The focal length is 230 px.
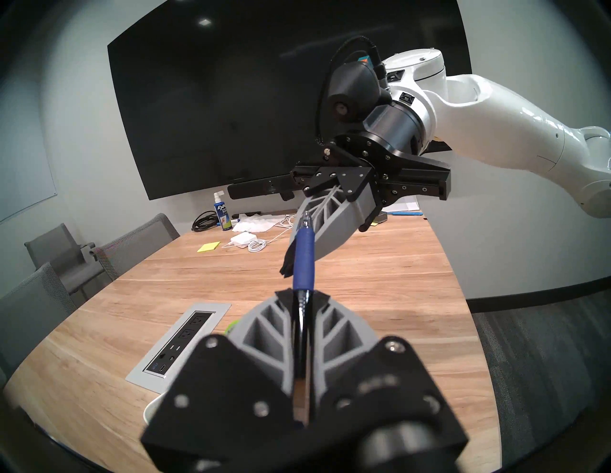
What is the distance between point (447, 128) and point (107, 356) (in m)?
0.75

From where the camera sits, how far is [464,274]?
46.06 inches

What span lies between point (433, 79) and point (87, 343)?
2.849ft

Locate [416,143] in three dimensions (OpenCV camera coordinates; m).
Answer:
(0.100, -0.082, 0.197)

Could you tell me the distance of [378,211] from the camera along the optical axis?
0.642ft

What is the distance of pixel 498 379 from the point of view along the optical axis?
846mm

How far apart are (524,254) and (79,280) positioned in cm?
304.5

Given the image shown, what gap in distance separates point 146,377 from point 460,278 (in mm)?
1403

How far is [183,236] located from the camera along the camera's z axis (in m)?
1.19

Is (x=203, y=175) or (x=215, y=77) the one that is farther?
(x=203, y=175)

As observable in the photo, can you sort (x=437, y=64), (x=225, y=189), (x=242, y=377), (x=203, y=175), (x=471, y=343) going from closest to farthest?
(x=242, y=377) → (x=437, y=64) → (x=471, y=343) → (x=203, y=175) → (x=225, y=189)

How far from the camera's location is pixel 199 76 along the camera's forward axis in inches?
36.89

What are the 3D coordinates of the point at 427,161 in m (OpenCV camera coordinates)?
(0.087, -0.051, 0.156)

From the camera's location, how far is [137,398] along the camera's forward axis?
333 millimetres

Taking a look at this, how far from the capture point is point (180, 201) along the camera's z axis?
1.38 metres

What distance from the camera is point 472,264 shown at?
1.14 m

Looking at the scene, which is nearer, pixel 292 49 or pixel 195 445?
pixel 195 445

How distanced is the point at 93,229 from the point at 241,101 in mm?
1791

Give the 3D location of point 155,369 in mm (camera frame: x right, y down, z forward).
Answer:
(-285, 259, 395)

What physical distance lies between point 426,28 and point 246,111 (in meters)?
0.77

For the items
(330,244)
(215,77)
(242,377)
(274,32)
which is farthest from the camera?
(215,77)

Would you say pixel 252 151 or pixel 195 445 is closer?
pixel 195 445

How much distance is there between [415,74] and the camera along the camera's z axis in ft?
0.70
